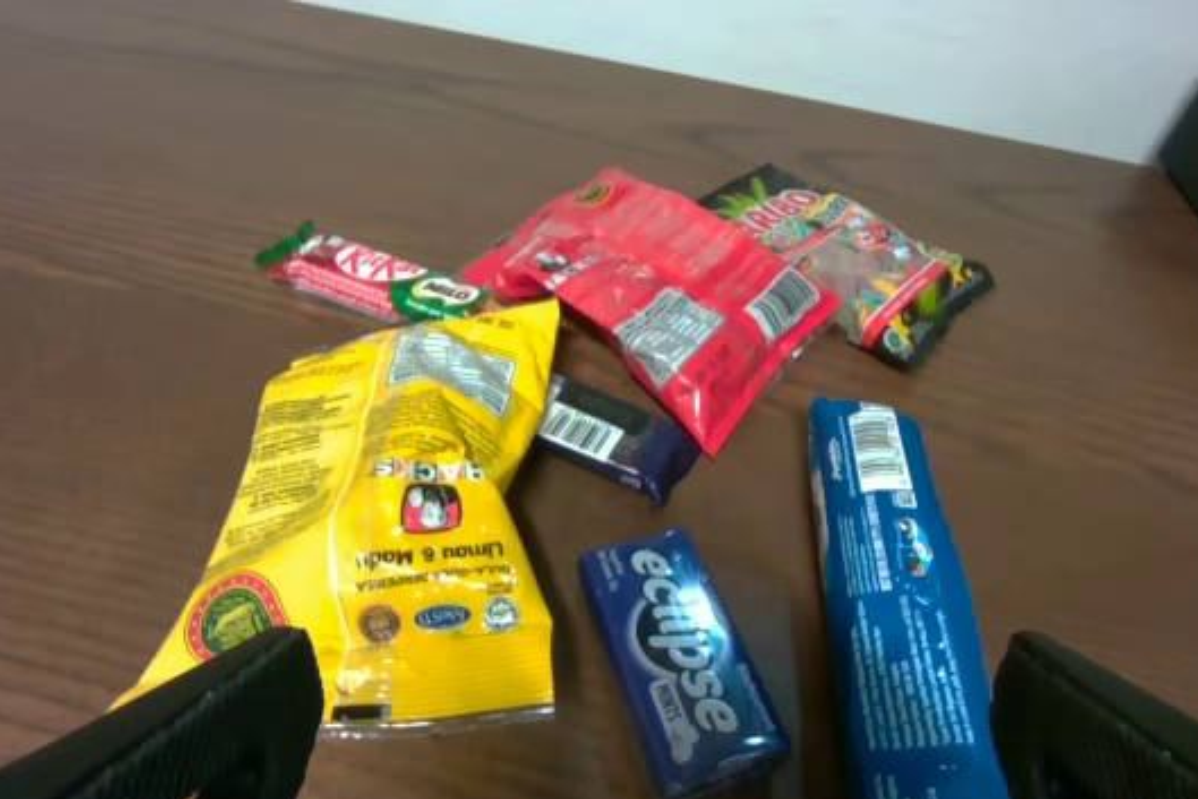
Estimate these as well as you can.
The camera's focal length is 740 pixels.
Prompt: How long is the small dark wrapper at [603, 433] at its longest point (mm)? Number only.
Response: 58

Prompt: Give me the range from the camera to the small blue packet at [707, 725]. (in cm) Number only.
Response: 20

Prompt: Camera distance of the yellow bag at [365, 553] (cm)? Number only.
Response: 20

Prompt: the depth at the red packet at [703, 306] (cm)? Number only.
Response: 31

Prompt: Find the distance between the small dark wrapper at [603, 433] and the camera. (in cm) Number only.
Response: 28

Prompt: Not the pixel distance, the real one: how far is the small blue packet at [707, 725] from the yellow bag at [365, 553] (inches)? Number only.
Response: 4

